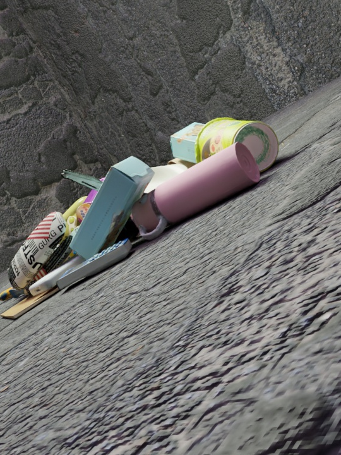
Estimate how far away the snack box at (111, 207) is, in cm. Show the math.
Edge pixels: (138, 158), (82, 257)
True span parallel to the image plane ≈ 18.4 cm
Span in pixels = √((138 - 82)² + (257 - 158)²) = 114 px
Focal length ≈ 580 px
Depth = focal length × true span / span in pixels = 580 × 18.4 / 114 = 93.6 cm
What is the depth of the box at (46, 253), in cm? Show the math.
Edge pixels: (75, 218), (11, 288)
True span parallel to the image plane ≈ 16.5 cm
Span in pixels = √((75 - 11)² + (288 - 218)²) = 95 px
Depth = focal length × true span / span in pixels = 580 × 16.5 / 95 = 100.7 cm
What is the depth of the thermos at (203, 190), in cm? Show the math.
Edge pixels: (133, 222), (253, 157)
True span parallel to the image plane ≈ 20.3 cm
Span in pixels = √((253 - 133)² + (222 - 157)²) = 136 px
Depth = focal length × true span / span in pixels = 580 × 20.3 / 136 = 86.6 cm
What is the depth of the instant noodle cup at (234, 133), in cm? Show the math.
Edge pixels: (197, 137), (278, 149)
True span parallel to the image plane ≈ 13.4 cm
Span in pixels = √((278 - 197)² + (149 - 137)²) = 82 px
Depth = focal length × true span / span in pixels = 580 × 13.4 / 82 = 94.8 cm
